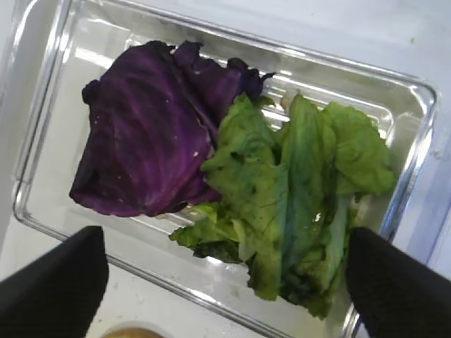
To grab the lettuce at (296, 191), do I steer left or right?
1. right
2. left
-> 1
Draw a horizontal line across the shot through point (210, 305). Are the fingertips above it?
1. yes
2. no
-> 1
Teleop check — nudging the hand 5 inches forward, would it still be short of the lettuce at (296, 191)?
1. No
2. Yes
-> 1
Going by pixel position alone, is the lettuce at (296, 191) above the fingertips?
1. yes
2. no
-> 1
